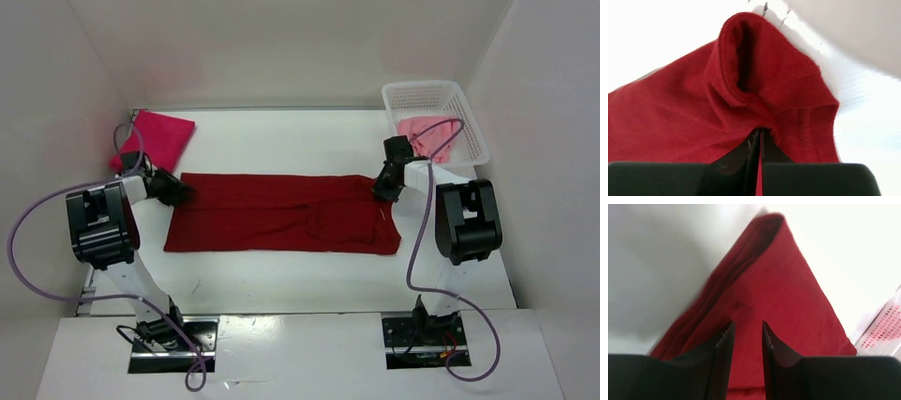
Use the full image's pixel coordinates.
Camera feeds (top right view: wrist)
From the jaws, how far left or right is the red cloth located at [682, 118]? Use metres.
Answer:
left 0.061
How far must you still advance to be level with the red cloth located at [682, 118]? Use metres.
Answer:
0.006
